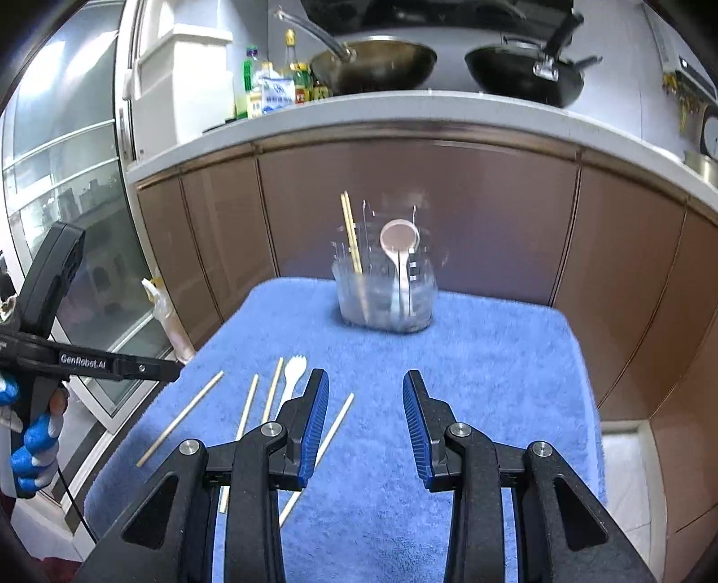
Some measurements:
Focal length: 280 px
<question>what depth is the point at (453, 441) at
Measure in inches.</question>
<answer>2.7 in</answer>
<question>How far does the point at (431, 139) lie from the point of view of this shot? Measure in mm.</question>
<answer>349 mm</answer>
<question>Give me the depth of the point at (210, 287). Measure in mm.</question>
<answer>690 mm</answer>
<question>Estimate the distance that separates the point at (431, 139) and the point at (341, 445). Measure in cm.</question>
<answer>42.0 cm</answer>
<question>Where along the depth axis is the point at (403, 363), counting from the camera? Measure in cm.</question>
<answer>35.2 cm</answer>
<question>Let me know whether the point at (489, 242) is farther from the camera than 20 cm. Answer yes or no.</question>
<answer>Yes</answer>
